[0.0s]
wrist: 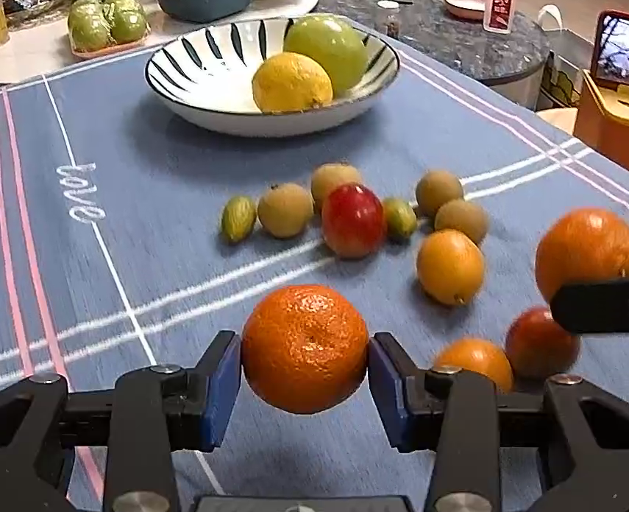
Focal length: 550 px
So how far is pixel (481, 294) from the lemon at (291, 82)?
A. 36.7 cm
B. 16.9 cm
B.
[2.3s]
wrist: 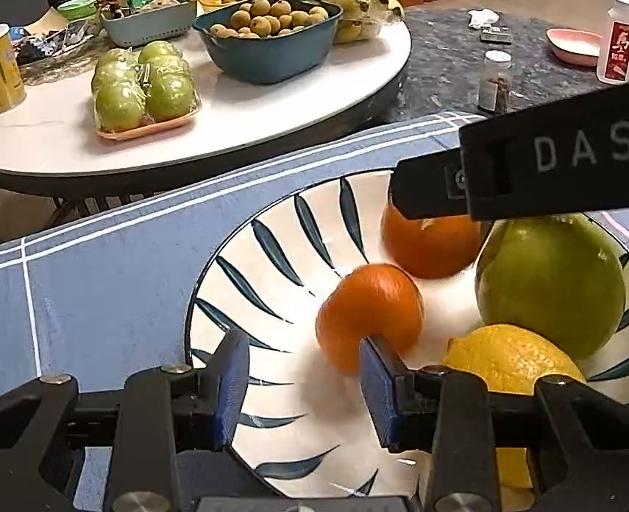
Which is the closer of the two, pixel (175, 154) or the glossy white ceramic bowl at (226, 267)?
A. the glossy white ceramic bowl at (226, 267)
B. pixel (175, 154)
A.
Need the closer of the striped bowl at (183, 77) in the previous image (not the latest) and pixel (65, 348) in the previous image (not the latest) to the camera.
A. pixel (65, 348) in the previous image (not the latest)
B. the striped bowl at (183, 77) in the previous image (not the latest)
A.
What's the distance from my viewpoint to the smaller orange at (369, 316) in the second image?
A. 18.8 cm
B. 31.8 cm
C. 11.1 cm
A.
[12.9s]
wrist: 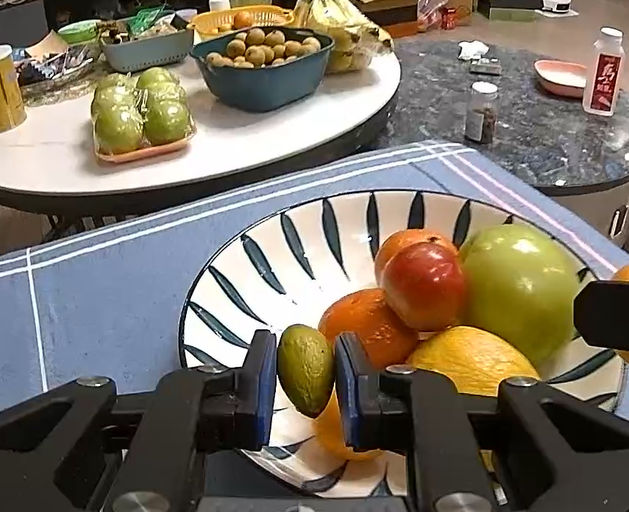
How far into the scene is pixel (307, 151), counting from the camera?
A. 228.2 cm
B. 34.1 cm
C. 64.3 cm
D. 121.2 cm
C.
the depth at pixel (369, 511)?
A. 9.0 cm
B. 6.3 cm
B.
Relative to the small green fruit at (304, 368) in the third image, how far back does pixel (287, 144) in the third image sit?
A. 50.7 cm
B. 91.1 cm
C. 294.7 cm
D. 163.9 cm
A.
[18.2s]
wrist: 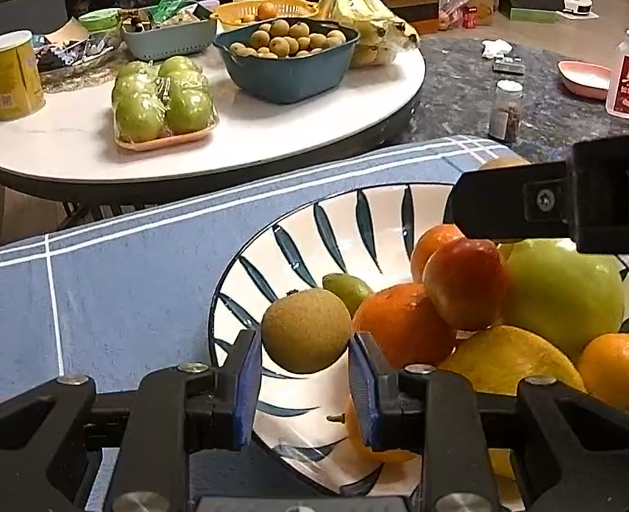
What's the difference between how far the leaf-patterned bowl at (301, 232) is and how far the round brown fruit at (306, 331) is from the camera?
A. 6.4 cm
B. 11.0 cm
B.
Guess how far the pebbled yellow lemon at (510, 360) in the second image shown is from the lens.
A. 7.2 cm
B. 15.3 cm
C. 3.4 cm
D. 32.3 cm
B.
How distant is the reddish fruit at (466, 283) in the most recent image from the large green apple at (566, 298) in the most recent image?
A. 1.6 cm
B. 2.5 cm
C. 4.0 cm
C.
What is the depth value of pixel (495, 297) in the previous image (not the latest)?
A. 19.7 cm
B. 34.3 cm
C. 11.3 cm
A.
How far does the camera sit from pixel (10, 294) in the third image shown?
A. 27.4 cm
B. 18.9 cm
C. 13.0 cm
A.
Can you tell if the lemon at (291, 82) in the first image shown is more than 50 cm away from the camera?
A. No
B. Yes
A.
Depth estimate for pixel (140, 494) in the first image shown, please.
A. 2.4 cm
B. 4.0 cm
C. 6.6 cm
C.
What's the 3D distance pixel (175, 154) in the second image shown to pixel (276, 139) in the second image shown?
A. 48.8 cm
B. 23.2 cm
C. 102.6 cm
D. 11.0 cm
D.
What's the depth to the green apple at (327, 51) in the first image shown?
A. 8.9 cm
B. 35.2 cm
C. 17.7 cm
B.
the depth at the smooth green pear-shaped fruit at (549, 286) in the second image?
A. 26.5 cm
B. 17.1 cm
B.
